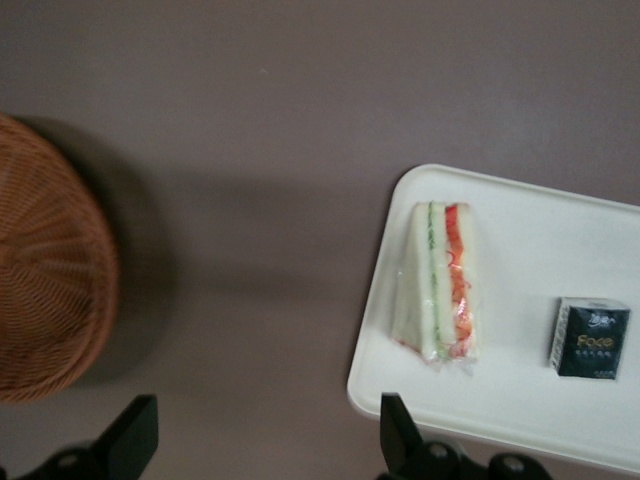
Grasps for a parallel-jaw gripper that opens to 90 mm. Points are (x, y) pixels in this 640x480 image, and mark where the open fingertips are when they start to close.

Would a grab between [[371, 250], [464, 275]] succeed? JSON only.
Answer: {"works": false, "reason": "finger_hits_object"}

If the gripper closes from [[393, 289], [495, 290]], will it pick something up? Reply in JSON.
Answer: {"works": true}

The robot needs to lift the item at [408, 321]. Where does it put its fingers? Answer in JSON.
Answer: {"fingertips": [[397, 298], [493, 300]]}

